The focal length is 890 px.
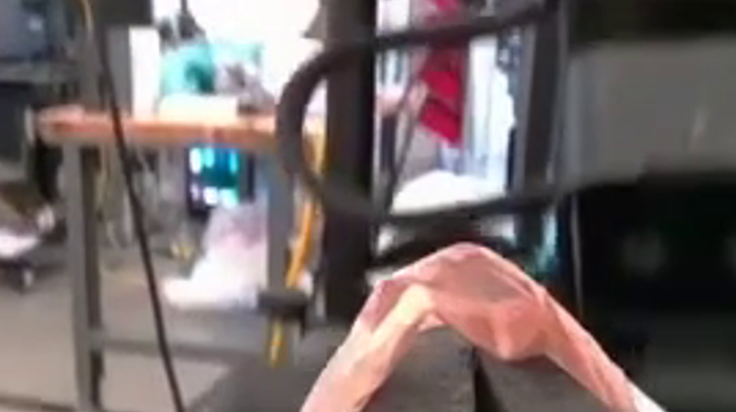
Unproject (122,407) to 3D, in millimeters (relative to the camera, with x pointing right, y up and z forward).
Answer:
(-783, -646, 2864)

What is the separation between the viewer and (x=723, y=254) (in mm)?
153

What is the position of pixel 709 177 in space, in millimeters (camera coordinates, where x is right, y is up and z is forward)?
(54, 4, 137)

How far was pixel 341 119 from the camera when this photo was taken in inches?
32.45

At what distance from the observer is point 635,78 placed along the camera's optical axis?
14.8cm

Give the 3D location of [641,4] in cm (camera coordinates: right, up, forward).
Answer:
(6.1, 4.5, 19.5)

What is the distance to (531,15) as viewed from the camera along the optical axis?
0.205 meters

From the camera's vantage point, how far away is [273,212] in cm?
226.7

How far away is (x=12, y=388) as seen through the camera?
118.60 inches

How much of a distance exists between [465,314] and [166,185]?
4.939 meters

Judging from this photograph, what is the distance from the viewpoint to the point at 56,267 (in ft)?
13.825

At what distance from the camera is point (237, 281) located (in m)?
2.604

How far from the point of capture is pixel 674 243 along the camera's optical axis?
153 mm

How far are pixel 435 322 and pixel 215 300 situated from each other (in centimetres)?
256.5
